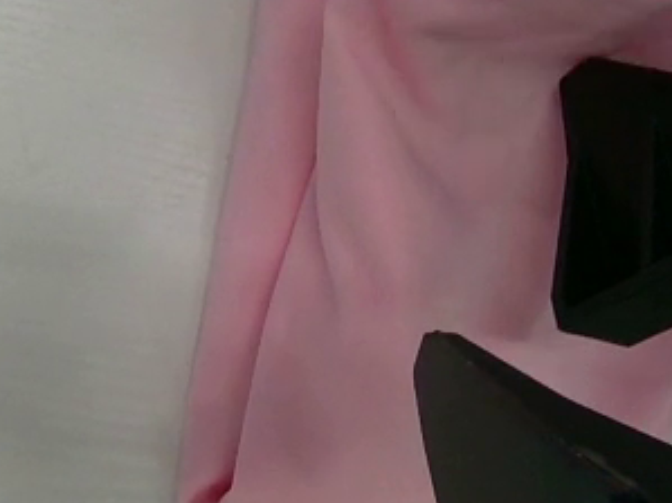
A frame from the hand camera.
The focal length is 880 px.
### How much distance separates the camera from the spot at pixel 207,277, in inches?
9.6 in

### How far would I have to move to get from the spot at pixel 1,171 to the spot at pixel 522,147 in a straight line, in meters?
0.142 m

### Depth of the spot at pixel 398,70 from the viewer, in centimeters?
24.1 cm

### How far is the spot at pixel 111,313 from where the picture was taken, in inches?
9.2 in

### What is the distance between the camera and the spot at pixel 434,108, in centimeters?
24.6 cm

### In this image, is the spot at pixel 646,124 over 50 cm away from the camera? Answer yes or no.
no

